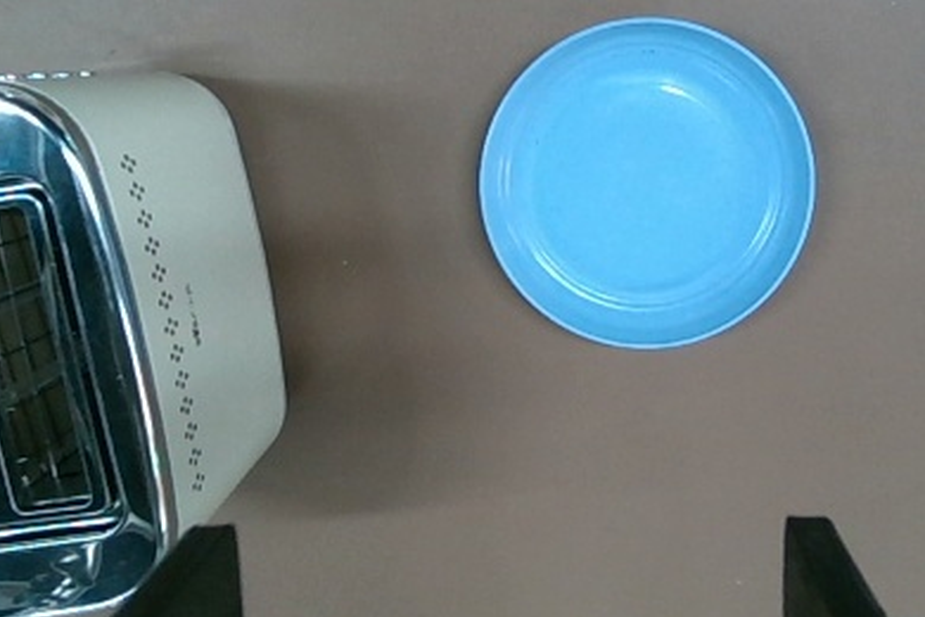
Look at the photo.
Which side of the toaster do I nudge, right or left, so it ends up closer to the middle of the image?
left
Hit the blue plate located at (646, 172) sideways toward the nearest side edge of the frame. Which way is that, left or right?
right
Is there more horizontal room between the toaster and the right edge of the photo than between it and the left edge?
yes
